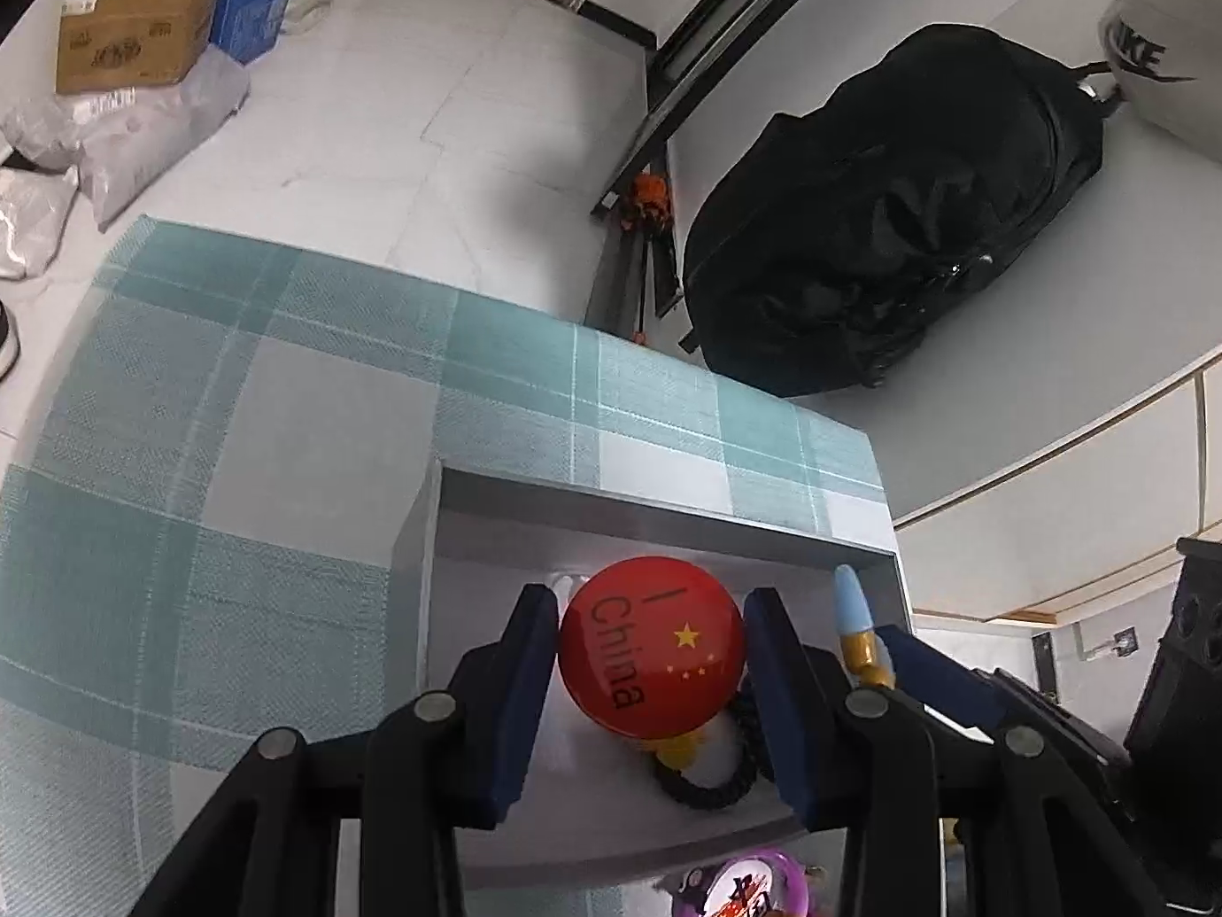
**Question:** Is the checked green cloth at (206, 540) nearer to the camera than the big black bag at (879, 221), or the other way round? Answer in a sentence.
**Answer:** Comparing the big black bag at (879, 221) and the checked green cloth at (206, 540), the smaller distance from the camera belongs to the checked green cloth.

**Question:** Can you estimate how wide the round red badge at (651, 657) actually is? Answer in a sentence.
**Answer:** The estimated width of the round red badge at (651, 657) is 4.3cm.

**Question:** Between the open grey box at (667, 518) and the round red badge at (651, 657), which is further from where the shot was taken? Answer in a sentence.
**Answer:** Given the round red badge at (651, 657) and the open grey box at (667, 518), the farther one from the lens is the open grey box.

